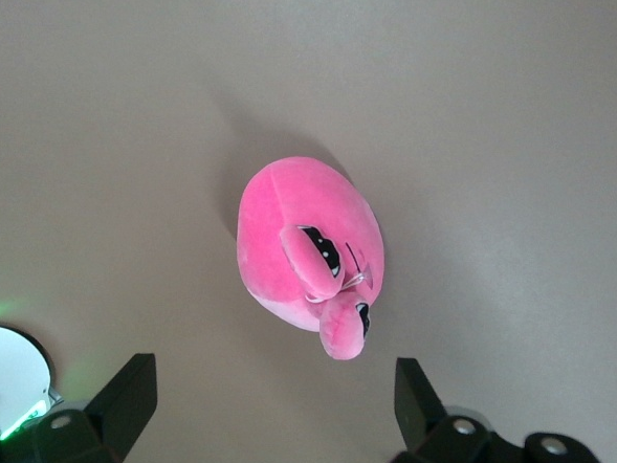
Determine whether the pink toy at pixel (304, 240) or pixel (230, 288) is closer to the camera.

the pink toy at pixel (304, 240)

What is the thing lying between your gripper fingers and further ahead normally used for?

It's normally used for playing with or cuddling.

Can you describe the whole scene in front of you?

A pink plush toy with black-and-white eyes lies on a plain greyish-beige surface. My two black gripper fingers show at the bottom corners, and a white rounded object with a green glow is partly visible at the left edge.

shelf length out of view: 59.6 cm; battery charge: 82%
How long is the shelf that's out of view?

The shelf is 59.6 cm long.

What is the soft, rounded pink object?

It's a plush toy with a cartoon face.

